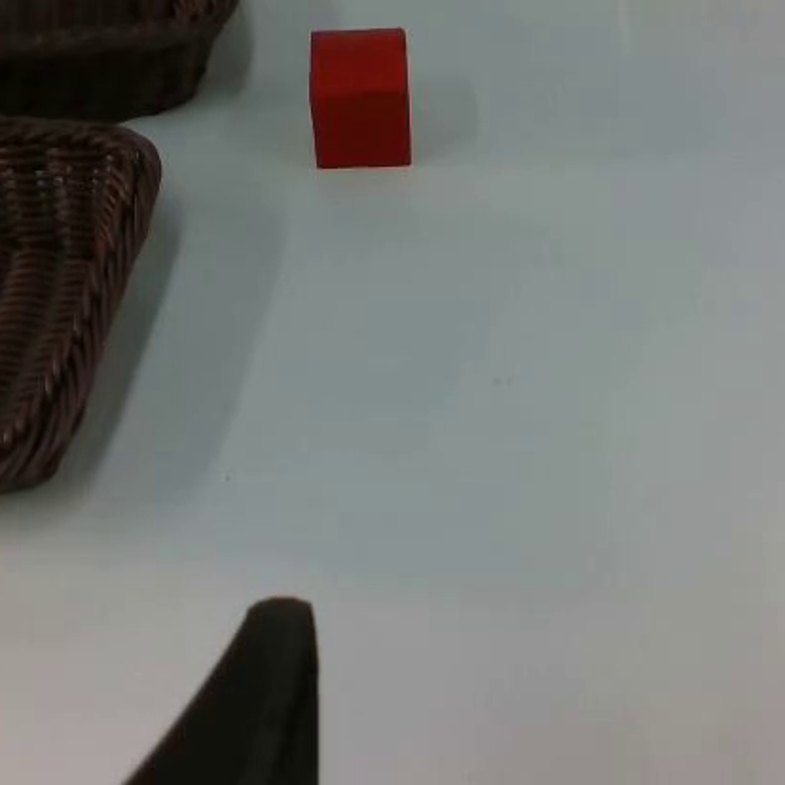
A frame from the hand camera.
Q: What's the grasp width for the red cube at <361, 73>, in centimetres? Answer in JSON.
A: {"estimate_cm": 4.7}
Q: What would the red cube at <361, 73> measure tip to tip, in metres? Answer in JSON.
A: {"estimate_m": 0.066}
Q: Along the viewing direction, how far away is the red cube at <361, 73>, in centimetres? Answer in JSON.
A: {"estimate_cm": 56.0}
